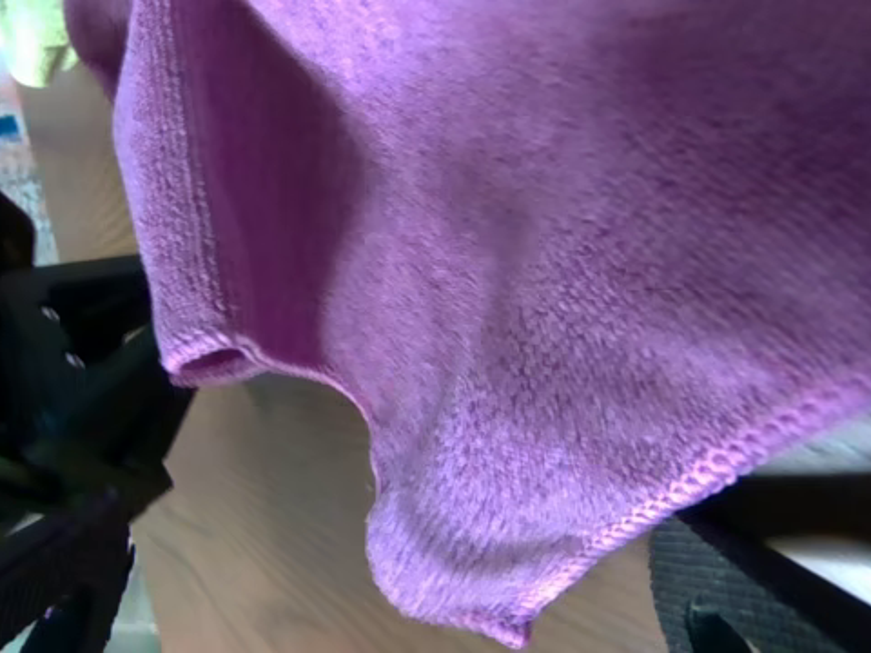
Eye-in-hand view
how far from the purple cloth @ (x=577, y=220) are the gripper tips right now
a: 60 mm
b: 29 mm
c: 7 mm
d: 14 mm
a: 60 mm
